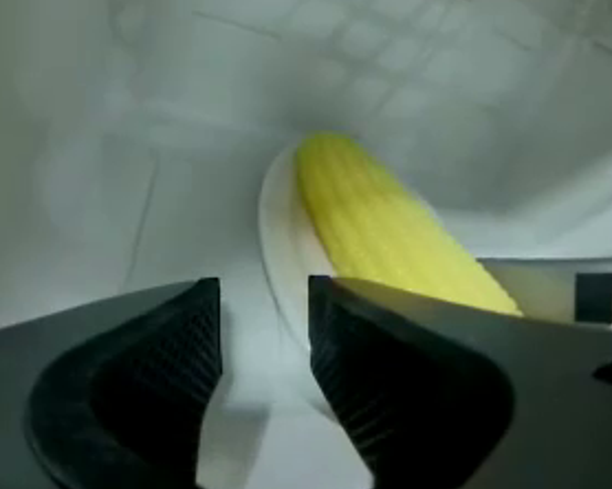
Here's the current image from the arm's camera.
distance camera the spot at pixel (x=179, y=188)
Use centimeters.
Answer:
16.8
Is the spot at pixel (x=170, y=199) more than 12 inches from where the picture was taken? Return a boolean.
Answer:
false
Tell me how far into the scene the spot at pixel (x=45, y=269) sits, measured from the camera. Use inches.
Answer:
4.4
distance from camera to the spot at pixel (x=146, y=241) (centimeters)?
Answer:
14.3
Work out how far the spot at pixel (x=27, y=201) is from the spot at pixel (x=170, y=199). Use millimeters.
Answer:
69
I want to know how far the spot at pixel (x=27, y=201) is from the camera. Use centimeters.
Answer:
10.8
